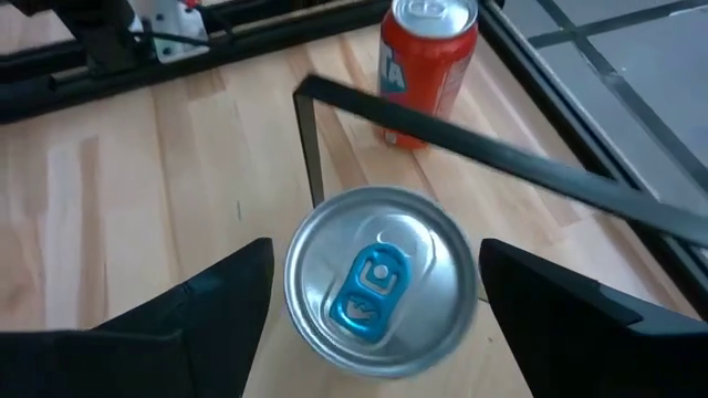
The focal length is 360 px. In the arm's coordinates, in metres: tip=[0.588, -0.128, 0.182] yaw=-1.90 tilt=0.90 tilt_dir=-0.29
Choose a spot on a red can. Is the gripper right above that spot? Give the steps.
Red can: at (426, 67)
Spot straight below the gripper: (376, 348)
Gap right in the image ≈ 0.036 m
Gap up in the image ≈ 0.155 m
Image right, in the arm's axes = (cos(yaw), sin(yaw)) = (cos(-1.90), sin(-1.90)) = (-0.323, -0.946)
Image up, in the arm's axes = (-sin(yaw), cos(yaw)) = (0.946, -0.323)
Move = gap right × image right + gap up × image up = 0.036 × (-0.323, -0.946) + 0.155 × (0.946, -0.323) = (0.135, -0.084) m
Goal = tip + move = (0.588, -0.128) + (0.135, -0.084) = (0.723, -0.212) m
Distance to move = √(0.135² + (-0.084)²) = 0.159 m
Lined up (within 0.02 m)? 0.159 ≥ 0.02, so no
